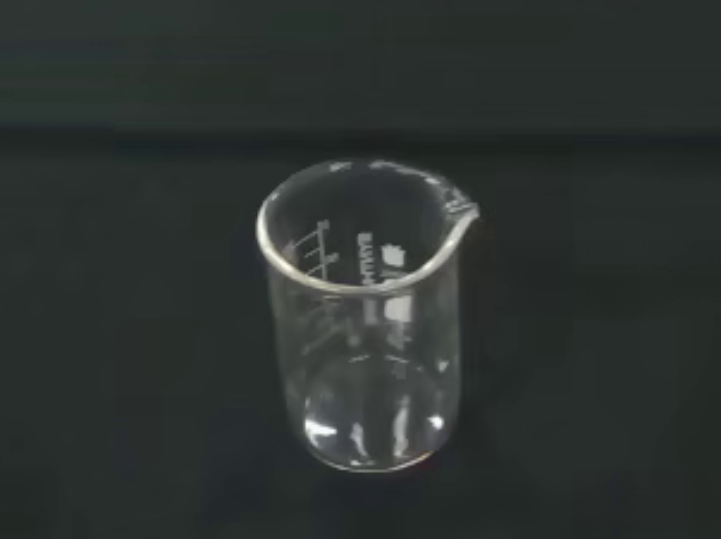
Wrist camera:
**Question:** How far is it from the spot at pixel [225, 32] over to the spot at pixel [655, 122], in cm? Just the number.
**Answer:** 22

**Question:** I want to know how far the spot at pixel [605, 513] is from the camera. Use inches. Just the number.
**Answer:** 20

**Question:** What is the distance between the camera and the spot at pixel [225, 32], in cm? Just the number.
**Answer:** 73

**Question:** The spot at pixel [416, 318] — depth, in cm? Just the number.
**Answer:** 47

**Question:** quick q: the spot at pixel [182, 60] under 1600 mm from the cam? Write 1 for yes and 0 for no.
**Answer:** 1

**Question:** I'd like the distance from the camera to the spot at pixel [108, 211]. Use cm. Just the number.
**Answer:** 63

